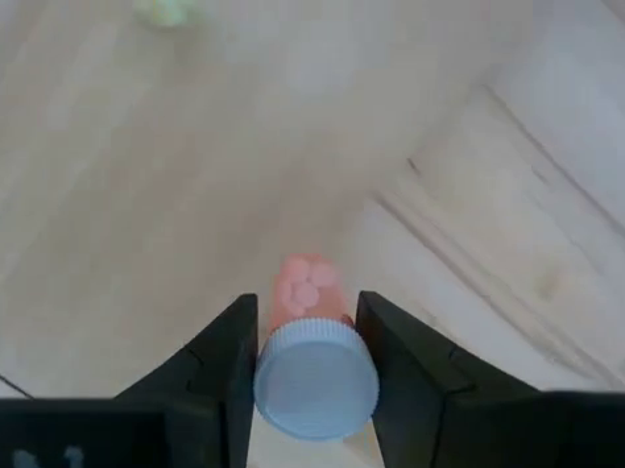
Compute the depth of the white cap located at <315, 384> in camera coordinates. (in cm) 8.5 centimeters, roughly.
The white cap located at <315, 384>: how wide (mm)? My estimate is 24 millimeters.
